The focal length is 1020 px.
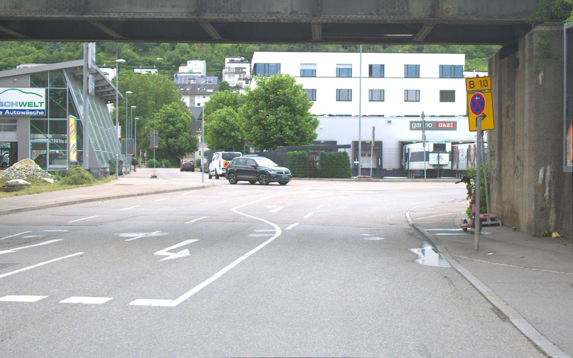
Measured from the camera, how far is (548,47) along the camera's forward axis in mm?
20310

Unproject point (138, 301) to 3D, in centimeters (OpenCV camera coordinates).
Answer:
(-164, 140, 1145)

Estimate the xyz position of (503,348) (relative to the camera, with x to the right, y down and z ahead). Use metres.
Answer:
(1.91, 1.50, 8.91)

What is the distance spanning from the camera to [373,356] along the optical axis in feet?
27.6

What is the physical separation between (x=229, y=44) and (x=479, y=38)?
20.2 feet

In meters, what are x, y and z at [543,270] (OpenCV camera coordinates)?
(3.89, 1.43, 15.41)

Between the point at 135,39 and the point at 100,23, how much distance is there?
2949mm

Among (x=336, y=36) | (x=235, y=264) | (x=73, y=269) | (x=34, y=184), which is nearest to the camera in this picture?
(x=73, y=269)

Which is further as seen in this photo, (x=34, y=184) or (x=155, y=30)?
(x=34, y=184)

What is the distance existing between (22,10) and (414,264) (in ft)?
33.8

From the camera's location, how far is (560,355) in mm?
8372

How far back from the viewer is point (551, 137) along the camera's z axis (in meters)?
20.3

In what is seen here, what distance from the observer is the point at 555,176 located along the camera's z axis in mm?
20361

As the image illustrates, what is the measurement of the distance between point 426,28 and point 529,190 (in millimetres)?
4421

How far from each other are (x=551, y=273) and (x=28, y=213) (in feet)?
65.1

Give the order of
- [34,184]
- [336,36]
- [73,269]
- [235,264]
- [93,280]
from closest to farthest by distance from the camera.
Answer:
[93,280], [73,269], [235,264], [336,36], [34,184]

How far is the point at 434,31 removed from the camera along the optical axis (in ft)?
74.2

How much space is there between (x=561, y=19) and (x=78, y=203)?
67.2 feet

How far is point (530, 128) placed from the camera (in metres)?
21.5

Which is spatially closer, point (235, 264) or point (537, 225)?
point (235, 264)

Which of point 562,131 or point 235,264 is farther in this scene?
point 562,131

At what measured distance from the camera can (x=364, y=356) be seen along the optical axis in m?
8.44

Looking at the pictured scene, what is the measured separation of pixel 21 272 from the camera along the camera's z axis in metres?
14.3
